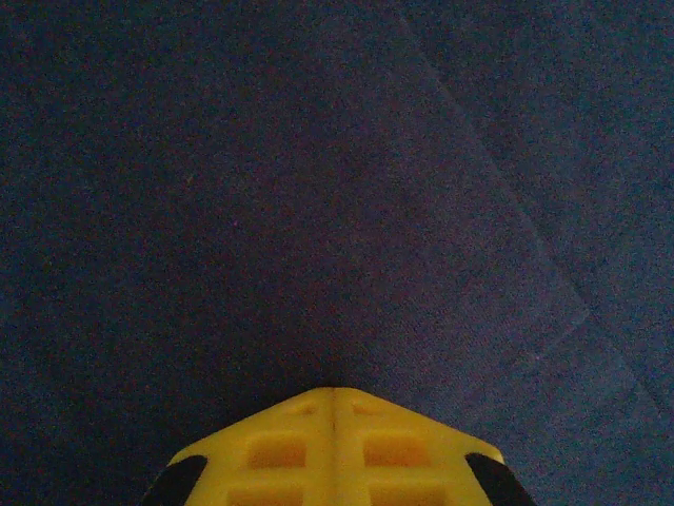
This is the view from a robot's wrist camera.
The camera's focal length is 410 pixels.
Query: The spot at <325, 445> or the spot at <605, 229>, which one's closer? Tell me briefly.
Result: The closer one is the spot at <325, 445>.
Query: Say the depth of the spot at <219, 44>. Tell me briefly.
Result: 7.0cm or so.
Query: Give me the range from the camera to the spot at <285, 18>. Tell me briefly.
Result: It's roughly 7.2cm from the lens.
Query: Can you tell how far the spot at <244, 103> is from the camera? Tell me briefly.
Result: About 7.4cm.
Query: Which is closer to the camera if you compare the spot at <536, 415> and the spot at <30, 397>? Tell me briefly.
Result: The spot at <30, 397> is in front.
